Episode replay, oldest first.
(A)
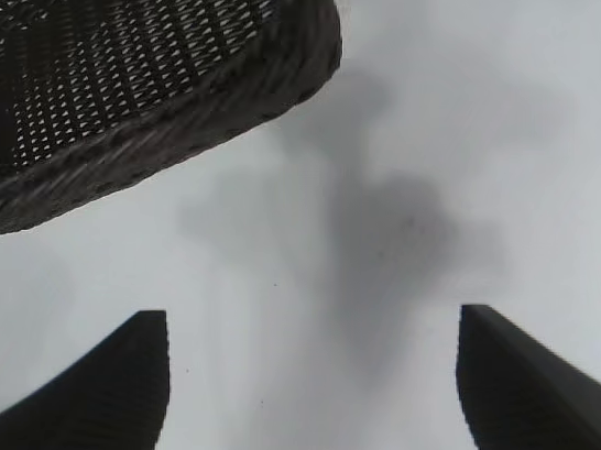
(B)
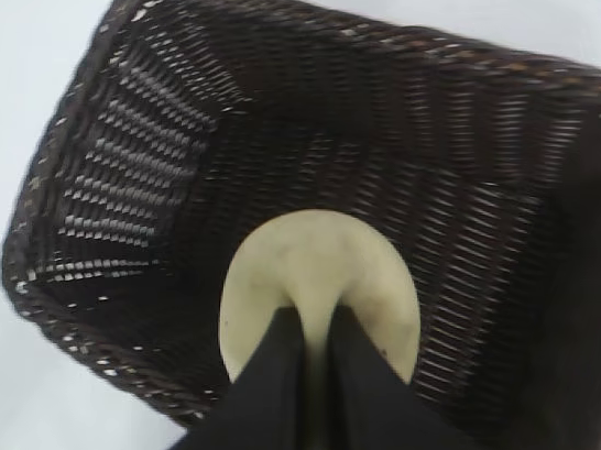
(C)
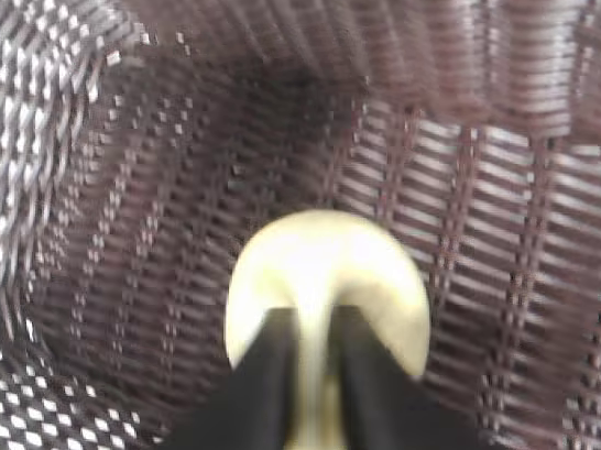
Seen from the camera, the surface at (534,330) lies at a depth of 16 cm.
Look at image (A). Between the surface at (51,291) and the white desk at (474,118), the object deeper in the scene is the surface at (51,291).
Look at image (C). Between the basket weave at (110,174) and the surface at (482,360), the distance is 15 cm.
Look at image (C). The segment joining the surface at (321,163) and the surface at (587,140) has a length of 8 cm.
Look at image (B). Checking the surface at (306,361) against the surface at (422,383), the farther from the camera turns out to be the surface at (422,383).
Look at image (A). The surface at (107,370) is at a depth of 9 cm.
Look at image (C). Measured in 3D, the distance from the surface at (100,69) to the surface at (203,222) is 8 cm.
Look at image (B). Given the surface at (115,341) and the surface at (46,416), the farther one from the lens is the surface at (46,416).
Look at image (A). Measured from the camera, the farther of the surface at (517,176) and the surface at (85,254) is the surface at (85,254).
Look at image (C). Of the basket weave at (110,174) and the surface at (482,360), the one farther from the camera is the basket weave at (110,174).
